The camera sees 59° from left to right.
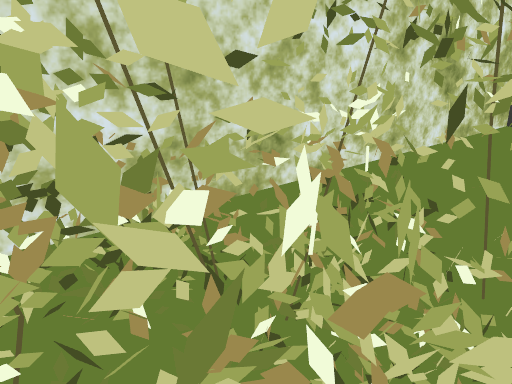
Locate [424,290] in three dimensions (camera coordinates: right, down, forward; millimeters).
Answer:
(295, 173, 801)

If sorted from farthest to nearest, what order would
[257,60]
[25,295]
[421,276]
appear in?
[257,60] → [421,276] → [25,295]

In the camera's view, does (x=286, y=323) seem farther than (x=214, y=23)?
No

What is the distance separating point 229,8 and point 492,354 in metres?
1.713

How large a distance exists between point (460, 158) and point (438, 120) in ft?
1.045

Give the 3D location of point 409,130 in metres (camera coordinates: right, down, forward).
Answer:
(0.887, -0.355, 2.638)

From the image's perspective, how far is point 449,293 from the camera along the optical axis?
1.375m

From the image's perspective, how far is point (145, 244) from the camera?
196 millimetres

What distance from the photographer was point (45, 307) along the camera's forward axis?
1.349m

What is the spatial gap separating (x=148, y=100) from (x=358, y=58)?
1095 millimetres

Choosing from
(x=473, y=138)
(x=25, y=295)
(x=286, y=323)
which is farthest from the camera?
(x=473, y=138)

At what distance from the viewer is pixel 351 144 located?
2415 millimetres

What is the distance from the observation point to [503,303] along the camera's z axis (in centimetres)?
132.5

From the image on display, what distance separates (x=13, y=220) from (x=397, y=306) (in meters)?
0.271

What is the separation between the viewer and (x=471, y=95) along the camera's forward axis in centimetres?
286.2

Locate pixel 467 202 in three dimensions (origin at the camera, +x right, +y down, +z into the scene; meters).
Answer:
(0.236, 0.012, 0.509)

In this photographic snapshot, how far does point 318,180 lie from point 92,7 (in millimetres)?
1551

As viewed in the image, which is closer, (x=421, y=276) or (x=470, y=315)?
(x=470, y=315)

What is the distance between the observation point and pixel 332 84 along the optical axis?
87.23 inches

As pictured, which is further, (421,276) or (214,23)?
(214,23)

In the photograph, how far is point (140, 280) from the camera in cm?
25.7

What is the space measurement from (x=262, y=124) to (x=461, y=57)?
277.6 centimetres

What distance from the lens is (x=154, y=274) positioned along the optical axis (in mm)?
260
